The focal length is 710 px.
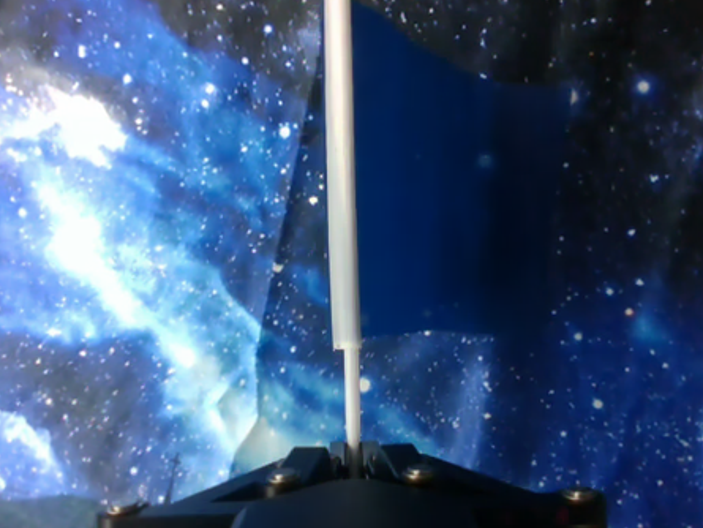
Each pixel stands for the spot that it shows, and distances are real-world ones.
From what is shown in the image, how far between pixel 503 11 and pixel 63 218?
0.934 feet

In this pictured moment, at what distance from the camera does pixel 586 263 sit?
0.383 m

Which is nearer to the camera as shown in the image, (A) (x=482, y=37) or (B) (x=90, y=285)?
(A) (x=482, y=37)

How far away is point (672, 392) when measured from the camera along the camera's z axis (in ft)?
1.245

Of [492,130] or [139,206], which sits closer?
[492,130]

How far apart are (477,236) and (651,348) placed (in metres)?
0.110

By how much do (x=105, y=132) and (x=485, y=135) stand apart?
8.87 inches

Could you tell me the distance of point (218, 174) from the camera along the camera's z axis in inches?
16.52

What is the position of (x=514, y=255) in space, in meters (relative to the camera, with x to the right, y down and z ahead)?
(0.089, -0.005, 0.390)

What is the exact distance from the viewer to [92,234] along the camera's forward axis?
0.437 m

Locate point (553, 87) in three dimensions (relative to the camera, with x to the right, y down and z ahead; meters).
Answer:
(0.108, -0.094, 0.381)

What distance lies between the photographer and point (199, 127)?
420mm

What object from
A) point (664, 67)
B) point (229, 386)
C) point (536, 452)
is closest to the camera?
point (664, 67)

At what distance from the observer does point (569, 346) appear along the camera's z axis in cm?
38.8

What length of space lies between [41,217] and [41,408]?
0.119 m

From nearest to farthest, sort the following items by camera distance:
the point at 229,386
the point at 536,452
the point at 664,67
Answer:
the point at 664,67 → the point at 536,452 → the point at 229,386

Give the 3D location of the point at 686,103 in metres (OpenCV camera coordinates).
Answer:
(0.174, -0.083, 0.369)

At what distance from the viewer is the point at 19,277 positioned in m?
0.448

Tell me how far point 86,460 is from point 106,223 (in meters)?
0.147

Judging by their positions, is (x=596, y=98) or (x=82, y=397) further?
(x=82, y=397)

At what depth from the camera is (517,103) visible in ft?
1.263

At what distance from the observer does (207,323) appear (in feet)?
1.400

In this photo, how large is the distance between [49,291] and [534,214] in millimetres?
295
